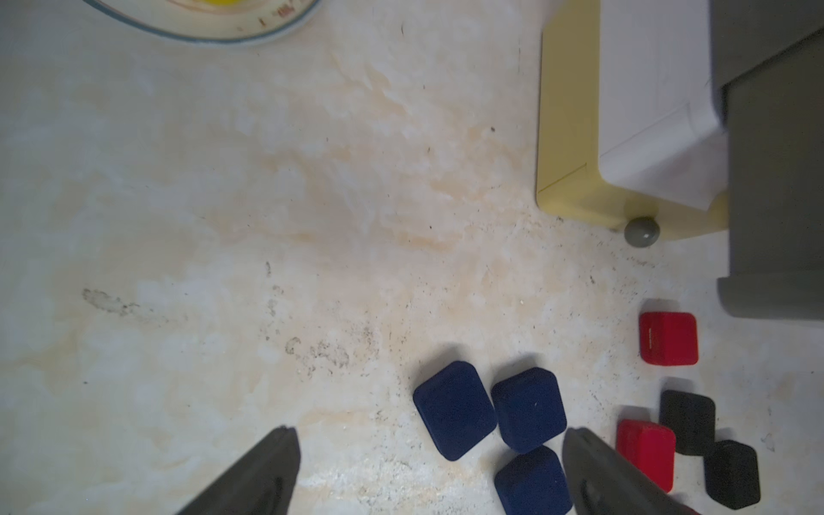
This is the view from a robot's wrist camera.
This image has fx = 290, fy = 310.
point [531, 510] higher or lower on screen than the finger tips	lower
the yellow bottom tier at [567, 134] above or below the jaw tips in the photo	above
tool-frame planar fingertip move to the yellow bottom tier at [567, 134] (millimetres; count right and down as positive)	129, -76
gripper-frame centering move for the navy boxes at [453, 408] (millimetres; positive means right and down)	25, 102
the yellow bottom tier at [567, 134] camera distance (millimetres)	256
